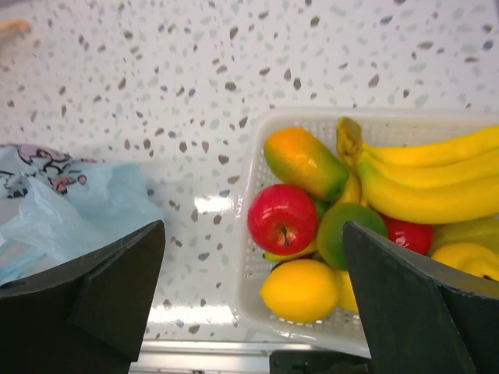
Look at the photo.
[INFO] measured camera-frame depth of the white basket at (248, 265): 37cm
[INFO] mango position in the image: (304, 162)
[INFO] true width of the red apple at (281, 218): 8cm
